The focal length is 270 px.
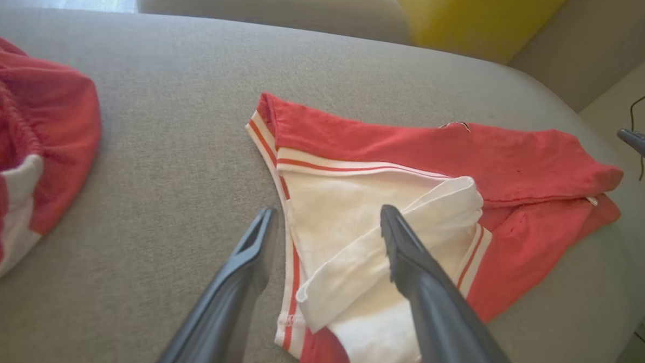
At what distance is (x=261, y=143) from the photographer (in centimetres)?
19.5

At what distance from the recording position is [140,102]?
0.623 feet

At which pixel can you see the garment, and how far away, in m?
[360, 223], 0.169 m

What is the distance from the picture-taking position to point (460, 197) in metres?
0.172

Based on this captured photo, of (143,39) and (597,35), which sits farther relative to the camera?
(597,35)

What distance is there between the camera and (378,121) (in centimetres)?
26.2

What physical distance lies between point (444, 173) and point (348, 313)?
5.78 inches

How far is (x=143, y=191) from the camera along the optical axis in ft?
0.512

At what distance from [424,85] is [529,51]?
0.610 meters

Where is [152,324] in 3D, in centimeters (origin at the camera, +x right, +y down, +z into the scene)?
(-8.1, 6.8, 12.6)

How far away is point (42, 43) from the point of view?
19.5cm

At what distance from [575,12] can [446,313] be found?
912 millimetres

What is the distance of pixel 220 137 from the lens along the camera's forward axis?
0.636ft

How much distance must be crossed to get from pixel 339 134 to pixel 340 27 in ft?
1.601

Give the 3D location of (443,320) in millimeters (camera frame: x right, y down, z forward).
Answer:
(29, 33, 63)

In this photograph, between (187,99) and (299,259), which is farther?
(187,99)

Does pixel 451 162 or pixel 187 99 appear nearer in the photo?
pixel 187 99

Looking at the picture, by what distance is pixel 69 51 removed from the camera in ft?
0.651
